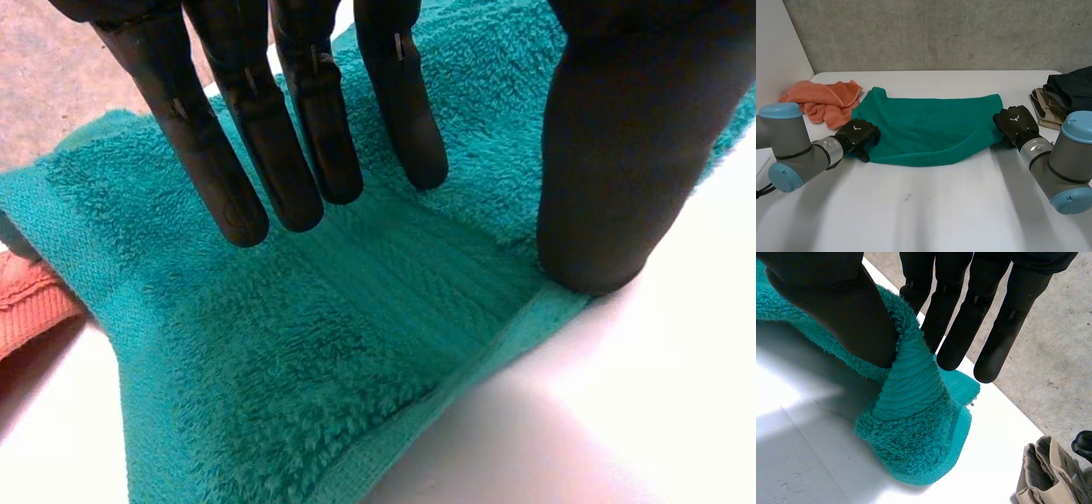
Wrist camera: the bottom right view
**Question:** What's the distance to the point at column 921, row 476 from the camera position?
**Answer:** 0.14 meters

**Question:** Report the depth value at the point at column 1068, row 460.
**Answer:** 0.29 meters

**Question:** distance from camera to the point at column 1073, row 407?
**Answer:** 0.53 meters

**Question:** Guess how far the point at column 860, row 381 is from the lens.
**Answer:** 0.20 meters

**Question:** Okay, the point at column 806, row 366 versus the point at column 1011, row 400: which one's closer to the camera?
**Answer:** the point at column 806, row 366

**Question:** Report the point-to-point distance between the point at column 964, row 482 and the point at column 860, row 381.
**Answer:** 0.14 meters

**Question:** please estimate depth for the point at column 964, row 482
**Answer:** 0.20 meters

